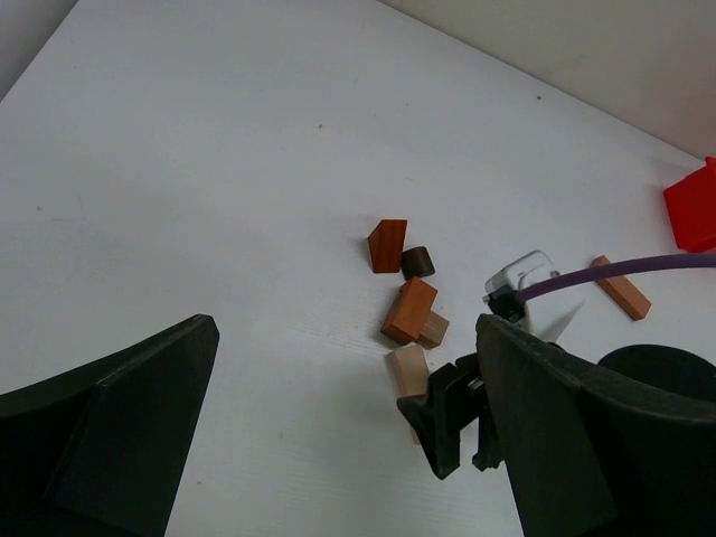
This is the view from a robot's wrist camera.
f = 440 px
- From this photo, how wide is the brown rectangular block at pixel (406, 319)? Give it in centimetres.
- It measures about 3.3 centimetres.
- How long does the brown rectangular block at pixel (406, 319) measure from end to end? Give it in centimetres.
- My estimate is 6.3 centimetres.
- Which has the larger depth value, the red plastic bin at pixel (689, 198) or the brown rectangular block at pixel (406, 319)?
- the red plastic bin
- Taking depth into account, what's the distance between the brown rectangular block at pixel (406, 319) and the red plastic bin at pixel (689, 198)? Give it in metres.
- I get 0.498 metres.
